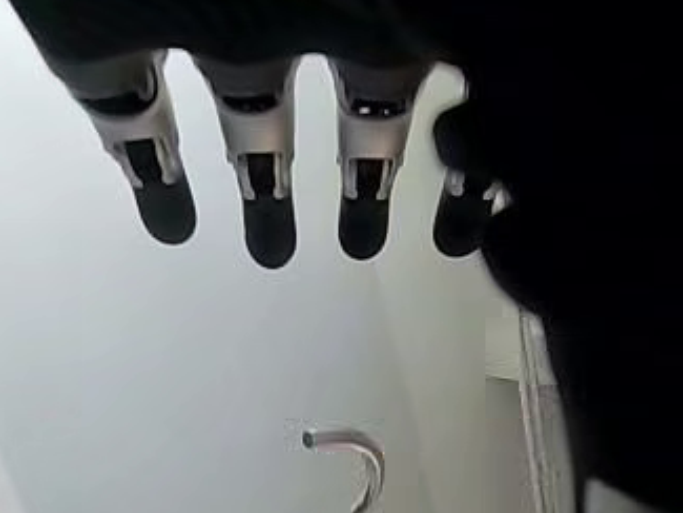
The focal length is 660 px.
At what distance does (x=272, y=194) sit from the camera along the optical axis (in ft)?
0.55

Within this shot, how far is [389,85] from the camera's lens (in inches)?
4.90

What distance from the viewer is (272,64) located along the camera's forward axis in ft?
0.39

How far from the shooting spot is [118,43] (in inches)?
3.70

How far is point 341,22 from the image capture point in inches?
3.20

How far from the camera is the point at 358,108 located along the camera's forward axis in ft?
0.47

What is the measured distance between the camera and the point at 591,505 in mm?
63

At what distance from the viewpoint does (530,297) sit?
0.194ft

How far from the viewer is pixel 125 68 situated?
0.11 m
